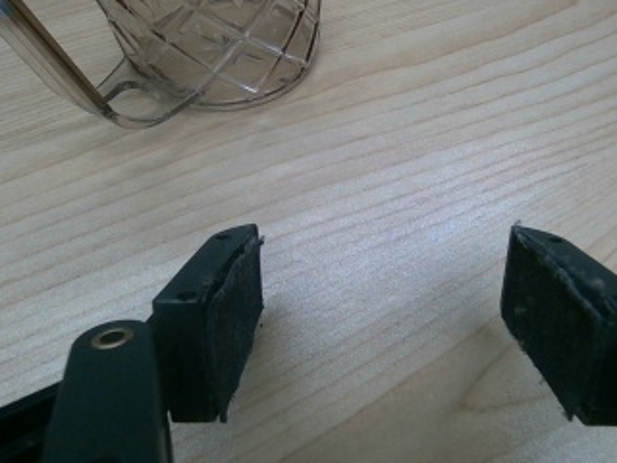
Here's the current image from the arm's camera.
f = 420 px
Is the surface at 616,64 more in the foreground than the surface at 151,207? Yes or no? -> No.
How much greater is the camera distance to the surface at 95,134 than to the surface at 301,313? (Unit: cm) -> 3.5 cm.
What is the distance between the camera and the curved handle at 58,74? (Unit: cm) -> 10.9 cm.
